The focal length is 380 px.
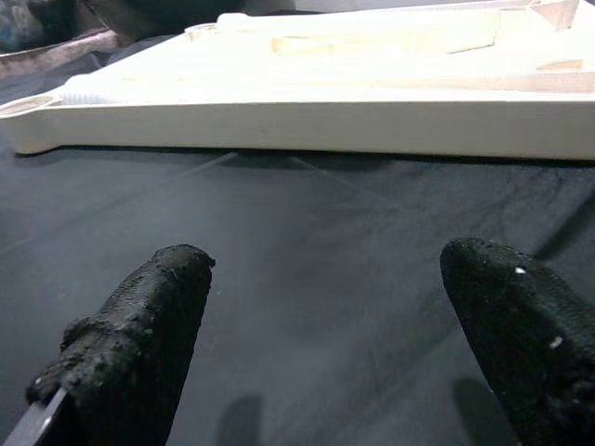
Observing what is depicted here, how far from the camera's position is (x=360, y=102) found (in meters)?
0.243

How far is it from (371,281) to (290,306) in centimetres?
3.7

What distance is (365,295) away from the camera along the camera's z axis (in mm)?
163

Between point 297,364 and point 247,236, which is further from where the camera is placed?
point 247,236

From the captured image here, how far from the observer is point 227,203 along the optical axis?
232 mm

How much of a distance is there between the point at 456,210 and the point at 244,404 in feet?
0.454

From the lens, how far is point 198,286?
90 millimetres

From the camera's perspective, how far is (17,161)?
32.6 centimetres

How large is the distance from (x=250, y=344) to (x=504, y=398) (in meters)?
0.097

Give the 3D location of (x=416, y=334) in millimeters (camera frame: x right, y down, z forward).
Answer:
(43, 41, 144)

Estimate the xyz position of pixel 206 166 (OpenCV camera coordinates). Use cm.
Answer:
(-6.8, -4.1, 27.3)

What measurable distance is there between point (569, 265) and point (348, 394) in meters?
0.108

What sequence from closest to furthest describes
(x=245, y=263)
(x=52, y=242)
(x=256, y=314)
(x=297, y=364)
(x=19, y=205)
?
(x=297, y=364) < (x=256, y=314) < (x=245, y=263) < (x=52, y=242) < (x=19, y=205)

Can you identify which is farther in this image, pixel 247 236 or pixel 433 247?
pixel 247 236

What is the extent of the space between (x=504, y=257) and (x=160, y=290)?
6.9 centimetres

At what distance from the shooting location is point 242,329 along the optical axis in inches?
6.15

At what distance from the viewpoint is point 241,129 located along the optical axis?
0.922 ft

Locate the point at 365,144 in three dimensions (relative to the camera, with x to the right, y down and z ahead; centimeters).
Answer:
(4.3, -5.4, 25.6)

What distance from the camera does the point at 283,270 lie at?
180 millimetres

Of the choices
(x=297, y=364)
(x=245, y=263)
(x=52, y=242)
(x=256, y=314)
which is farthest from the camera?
(x=52, y=242)

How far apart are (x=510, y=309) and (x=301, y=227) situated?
139 mm

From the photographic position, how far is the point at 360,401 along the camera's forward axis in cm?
12.7
